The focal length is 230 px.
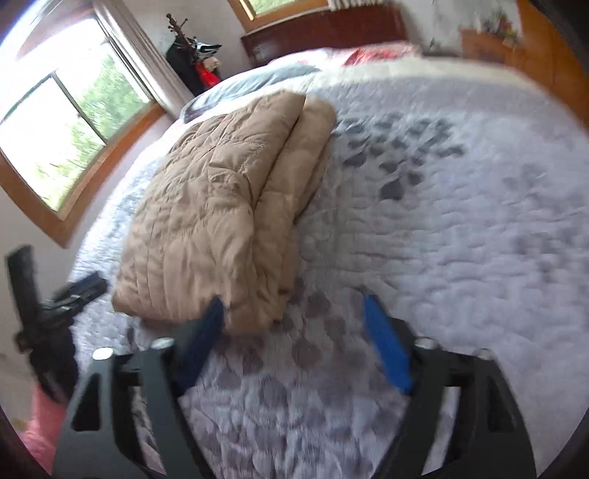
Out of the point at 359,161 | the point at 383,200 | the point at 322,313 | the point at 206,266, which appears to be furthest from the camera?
the point at 359,161

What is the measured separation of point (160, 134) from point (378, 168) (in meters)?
1.987

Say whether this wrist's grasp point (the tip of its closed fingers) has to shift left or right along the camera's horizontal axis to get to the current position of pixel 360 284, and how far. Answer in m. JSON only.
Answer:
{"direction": "right", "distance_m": 0.046}

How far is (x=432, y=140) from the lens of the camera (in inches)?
7.99

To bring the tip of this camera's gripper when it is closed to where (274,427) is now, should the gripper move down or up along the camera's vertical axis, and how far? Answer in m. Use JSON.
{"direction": "down", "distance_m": 0.094}

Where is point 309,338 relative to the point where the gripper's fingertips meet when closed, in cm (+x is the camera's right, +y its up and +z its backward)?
(1.0, -3.1, -1.9)

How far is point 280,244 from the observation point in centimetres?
15.1

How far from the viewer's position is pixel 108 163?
1.123m

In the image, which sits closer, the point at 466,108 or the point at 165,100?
the point at 466,108

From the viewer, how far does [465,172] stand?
6.57 inches

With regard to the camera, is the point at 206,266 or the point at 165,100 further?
the point at 165,100

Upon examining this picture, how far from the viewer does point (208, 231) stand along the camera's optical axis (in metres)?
0.133

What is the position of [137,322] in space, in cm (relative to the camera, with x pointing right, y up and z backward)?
(-20.1, -10.4, -22.6)

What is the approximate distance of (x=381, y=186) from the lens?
0.196 meters

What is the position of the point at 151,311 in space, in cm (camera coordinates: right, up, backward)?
(-12.0, -5.8, -15.6)

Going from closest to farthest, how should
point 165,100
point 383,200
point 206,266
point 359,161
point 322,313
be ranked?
point 206,266 < point 322,313 < point 383,200 < point 359,161 < point 165,100

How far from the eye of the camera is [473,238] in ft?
0.447

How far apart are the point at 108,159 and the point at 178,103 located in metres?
0.814

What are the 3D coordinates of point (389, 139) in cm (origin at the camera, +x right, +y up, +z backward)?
(11.1, 12.0, -22.9)

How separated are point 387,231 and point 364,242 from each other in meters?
0.020

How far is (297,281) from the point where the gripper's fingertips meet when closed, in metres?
0.047

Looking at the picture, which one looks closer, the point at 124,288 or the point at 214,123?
the point at 124,288

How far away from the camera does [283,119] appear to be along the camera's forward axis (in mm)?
181

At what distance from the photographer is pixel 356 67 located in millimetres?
418

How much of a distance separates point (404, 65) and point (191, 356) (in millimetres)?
618

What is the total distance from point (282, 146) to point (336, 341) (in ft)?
0.525

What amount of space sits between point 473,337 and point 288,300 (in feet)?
0.458
